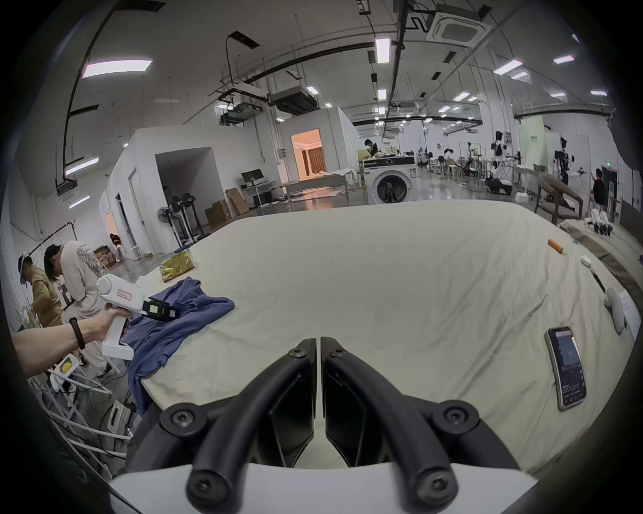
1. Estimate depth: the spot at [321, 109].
The depth is 554.3 cm.
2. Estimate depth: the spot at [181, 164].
The depth is 454.0 cm.
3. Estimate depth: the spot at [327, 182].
The depth is 204.5 cm.
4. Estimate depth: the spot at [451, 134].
The depth is 563.6 cm.
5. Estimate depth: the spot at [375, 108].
The depth is 651.3 cm.
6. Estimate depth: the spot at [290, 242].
The depth is 72.7 cm.
